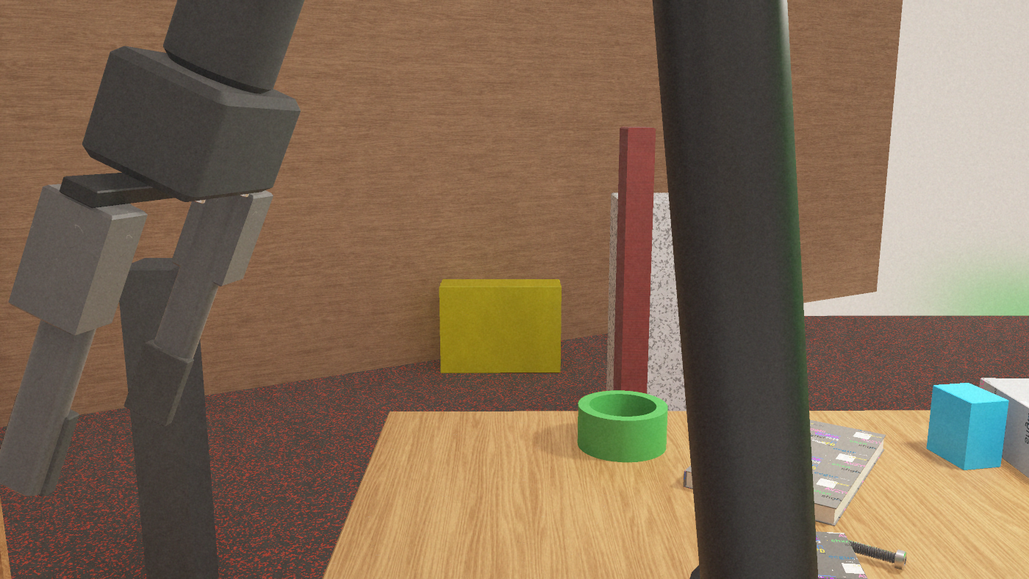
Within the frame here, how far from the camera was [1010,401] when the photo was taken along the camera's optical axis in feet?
3.006

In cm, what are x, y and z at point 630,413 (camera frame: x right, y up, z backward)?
(13.7, -14.6, -100.0)

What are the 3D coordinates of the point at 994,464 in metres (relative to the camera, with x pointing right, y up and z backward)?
(0.514, -0.188, -0.906)

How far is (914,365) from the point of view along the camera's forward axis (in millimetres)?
4325

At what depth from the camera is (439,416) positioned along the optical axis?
3.475ft

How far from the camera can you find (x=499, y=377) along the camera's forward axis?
4135mm

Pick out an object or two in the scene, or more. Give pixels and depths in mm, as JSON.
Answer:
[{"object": "box", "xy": [967, 425], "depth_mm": 892}]

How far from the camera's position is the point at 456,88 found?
421.1 cm

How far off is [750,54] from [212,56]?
185mm

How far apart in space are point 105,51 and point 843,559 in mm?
3558

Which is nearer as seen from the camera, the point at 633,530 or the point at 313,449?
the point at 633,530

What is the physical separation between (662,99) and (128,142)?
0.613 ft

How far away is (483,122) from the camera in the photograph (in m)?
4.315

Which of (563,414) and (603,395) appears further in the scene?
(563,414)

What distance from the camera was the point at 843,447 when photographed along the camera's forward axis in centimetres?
91.7

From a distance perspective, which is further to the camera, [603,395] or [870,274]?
[870,274]

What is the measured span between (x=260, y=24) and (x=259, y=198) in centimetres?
9.4

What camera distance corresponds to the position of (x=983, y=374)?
4.179m
